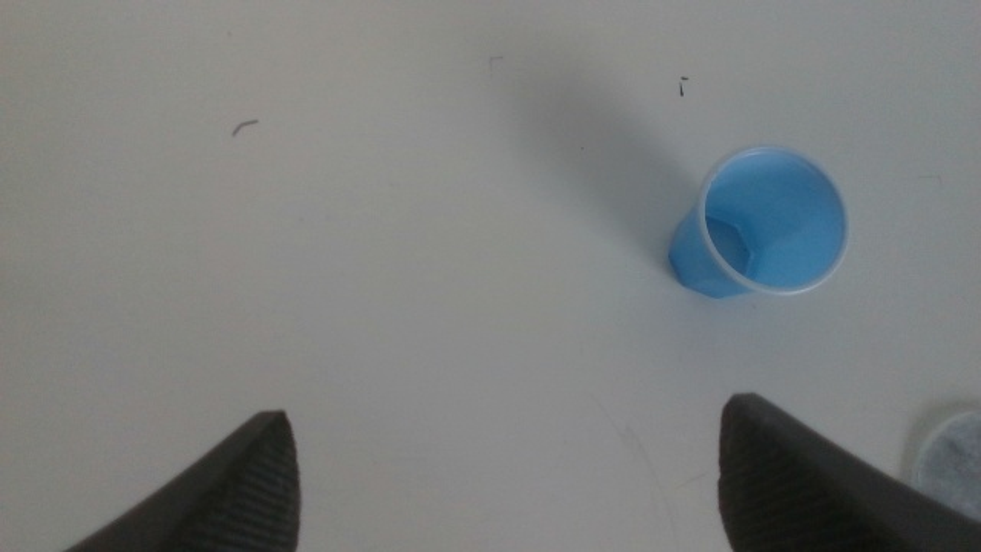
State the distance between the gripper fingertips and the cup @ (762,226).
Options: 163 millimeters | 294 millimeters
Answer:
294 millimeters
